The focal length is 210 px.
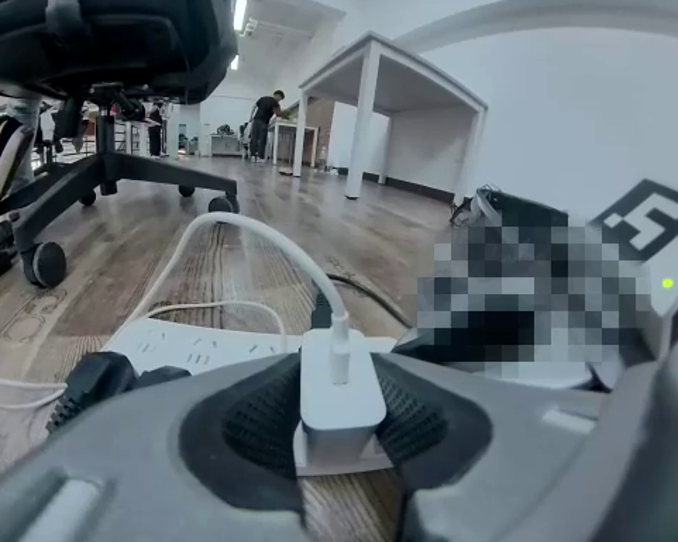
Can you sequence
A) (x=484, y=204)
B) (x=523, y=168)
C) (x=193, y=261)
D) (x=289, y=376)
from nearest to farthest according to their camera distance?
1. (x=289, y=376)
2. (x=193, y=261)
3. (x=484, y=204)
4. (x=523, y=168)

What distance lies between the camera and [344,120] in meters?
2.316

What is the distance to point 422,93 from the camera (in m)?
1.042

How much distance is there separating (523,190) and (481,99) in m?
0.651

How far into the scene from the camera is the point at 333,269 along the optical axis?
0.319 meters

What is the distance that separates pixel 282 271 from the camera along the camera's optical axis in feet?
0.965

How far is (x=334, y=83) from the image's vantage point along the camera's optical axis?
108.5 cm

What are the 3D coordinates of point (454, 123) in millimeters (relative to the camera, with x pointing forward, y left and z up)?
(1250, -866, 1077)

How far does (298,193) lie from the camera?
884 millimetres

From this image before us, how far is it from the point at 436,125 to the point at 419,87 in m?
0.535

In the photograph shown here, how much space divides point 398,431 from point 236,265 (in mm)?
284

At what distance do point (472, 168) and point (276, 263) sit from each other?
5.109ft

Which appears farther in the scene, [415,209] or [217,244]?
[415,209]

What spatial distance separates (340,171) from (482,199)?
2385 mm

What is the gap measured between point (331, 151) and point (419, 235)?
2.516 meters

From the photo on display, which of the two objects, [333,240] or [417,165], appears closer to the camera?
[333,240]

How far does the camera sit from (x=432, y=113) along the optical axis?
1384 millimetres

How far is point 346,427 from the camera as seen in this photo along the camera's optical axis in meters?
0.069

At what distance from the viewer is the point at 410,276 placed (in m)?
0.334

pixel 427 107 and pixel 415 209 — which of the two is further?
pixel 427 107

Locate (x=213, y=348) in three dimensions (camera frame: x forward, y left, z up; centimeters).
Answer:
(13.4, 8.8, -5.6)

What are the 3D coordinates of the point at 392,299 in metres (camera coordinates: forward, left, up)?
(0.270, -0.069, -0.037)

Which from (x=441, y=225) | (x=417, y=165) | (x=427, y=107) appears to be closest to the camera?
(x=441, y=225)
